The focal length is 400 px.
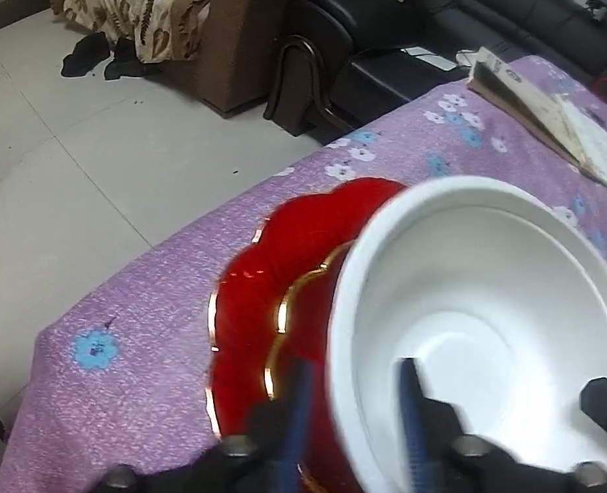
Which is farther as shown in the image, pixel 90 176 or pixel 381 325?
pixel 90 176

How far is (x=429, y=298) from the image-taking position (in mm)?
156

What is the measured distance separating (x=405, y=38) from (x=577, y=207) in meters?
1.20

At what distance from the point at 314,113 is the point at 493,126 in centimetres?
107.4

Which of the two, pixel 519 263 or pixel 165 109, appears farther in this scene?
pixel 165 109

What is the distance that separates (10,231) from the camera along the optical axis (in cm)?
101.8

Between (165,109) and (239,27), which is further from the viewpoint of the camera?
(165,109)

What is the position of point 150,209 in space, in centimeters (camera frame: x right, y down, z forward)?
(-46.7, -11.3, 116.3)

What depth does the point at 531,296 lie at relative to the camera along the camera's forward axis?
0.16 metres

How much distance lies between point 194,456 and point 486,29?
1605mm

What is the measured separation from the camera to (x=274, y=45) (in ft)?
4.27

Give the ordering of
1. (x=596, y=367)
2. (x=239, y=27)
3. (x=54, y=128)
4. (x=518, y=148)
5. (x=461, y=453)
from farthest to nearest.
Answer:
(x=54, y=128) > (x=239, y=27) > (x=518, y=148) > (x=596, y=367) > (x=461, y=453)

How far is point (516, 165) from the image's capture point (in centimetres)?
34.5

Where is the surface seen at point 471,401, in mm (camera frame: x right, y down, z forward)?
(68, 64, 146)

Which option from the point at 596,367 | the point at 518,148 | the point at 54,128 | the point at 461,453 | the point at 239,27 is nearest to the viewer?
the point at 461,453

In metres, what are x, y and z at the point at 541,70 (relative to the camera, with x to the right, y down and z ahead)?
(0.400, -0.314, 0.561)

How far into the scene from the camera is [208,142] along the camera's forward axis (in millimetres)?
1376

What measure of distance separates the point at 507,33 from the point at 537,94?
3.490ft

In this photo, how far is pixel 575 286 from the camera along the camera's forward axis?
15.3 centimetres

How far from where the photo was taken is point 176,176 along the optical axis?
4.122 ft

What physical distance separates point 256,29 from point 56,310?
1035mm

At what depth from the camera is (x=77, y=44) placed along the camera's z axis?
1.53 metres

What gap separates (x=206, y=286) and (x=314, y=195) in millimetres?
70
